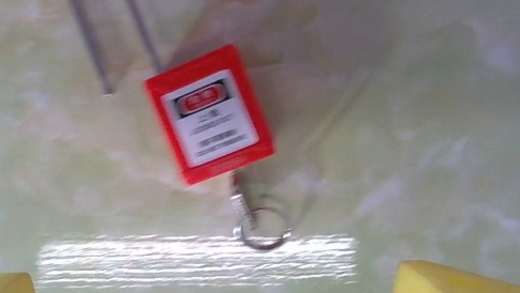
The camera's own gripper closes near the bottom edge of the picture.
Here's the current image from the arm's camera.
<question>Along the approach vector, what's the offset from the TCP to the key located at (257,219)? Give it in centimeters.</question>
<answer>8.0 cm</answer>
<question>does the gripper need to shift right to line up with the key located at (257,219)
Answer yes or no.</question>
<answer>Yes</answer>
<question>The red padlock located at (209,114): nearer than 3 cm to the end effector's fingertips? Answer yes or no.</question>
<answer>No</answer>
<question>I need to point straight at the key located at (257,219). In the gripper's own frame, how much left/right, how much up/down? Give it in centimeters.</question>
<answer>Right 2.2 cm; down 4.3 cm</answer>
